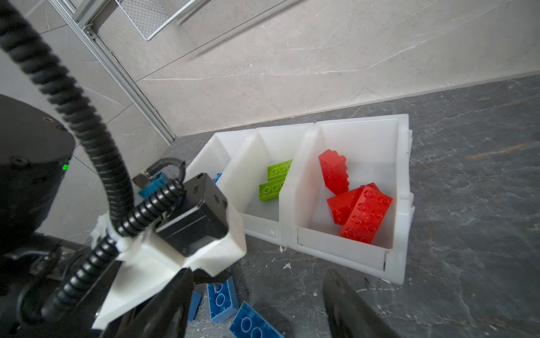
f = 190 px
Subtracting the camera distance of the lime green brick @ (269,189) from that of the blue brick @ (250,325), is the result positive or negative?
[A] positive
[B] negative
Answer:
B
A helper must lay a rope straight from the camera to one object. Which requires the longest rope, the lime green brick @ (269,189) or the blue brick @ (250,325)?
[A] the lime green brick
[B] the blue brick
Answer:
A
